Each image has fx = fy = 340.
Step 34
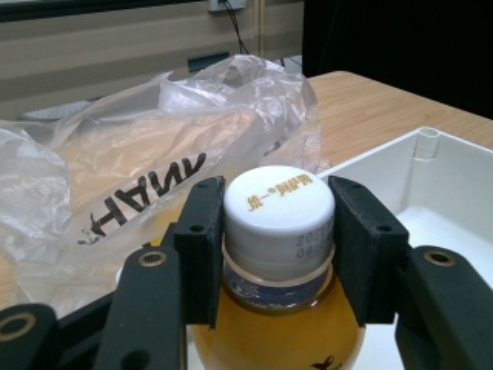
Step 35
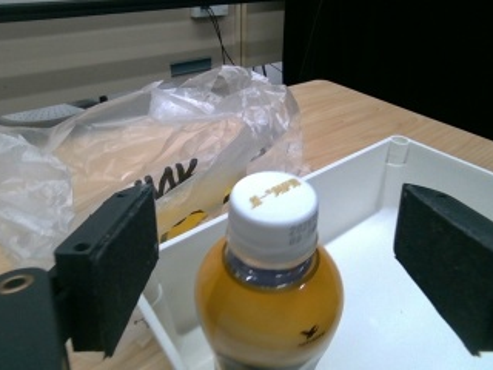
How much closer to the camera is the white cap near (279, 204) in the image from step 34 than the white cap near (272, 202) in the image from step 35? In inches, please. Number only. 1.1
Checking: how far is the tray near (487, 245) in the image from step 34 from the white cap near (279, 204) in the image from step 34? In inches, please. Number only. 11.7
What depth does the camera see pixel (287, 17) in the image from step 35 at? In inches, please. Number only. 59.5
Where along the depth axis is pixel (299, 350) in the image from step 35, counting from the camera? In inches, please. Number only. 4.5
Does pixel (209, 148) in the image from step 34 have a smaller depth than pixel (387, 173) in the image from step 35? Yes
